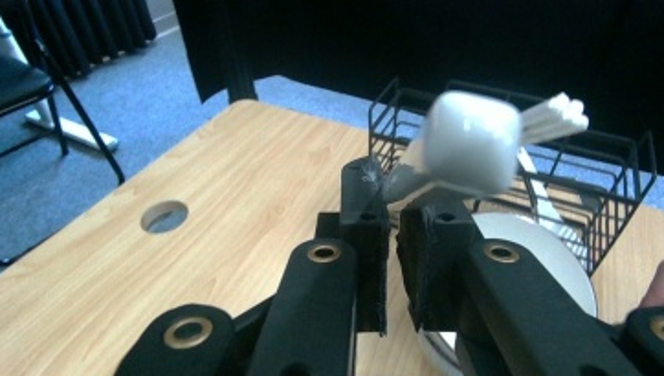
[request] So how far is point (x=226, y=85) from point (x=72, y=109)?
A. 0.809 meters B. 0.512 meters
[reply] A
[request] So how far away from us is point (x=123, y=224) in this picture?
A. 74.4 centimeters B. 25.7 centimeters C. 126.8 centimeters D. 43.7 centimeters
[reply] D
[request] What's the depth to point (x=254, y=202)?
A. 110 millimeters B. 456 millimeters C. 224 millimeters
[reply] B
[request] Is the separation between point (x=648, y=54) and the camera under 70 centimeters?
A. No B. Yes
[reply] A
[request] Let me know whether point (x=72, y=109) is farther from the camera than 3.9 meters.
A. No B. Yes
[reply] A
